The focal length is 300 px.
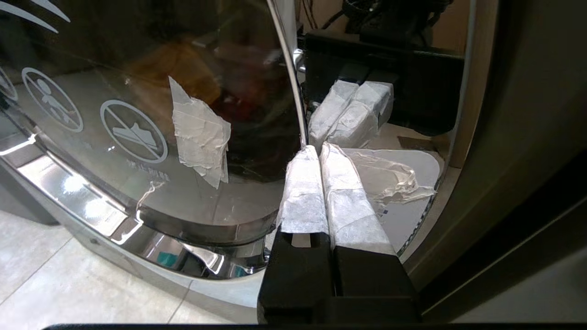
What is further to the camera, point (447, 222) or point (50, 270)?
point (50, 270)

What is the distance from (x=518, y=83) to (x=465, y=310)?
0.245m

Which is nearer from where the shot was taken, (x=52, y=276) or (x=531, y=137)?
(x=531, y=137)

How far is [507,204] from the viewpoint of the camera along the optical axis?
0.201 meters

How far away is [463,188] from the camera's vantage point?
7.41 inches

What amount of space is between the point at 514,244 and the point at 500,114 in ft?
0.451

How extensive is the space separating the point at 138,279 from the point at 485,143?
75.2 cm

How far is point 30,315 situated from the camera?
24.18 inches

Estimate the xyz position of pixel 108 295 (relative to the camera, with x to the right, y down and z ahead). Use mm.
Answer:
(-412, 290, 652)

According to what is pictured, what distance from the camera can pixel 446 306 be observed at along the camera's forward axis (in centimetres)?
31.0

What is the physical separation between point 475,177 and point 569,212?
0.223ft

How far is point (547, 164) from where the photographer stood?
6.75 inches

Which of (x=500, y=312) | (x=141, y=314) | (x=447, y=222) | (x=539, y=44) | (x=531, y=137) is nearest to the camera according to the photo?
(x=539, y=44)

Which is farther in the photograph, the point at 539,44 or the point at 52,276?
the point at 52,276

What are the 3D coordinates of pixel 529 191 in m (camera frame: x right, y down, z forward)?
(0.156, 0.017, 0.193)

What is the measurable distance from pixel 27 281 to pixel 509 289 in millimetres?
895

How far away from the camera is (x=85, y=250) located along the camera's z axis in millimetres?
715

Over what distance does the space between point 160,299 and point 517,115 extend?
0.733 m

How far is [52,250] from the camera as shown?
710 millimetres

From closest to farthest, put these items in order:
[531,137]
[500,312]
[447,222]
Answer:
[531,137]
[447,222]
[500,312]

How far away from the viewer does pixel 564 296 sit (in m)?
0.201

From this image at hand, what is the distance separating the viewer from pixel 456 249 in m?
0.246

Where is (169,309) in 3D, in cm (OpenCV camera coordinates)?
(-27.3, 31.6, 64.6)
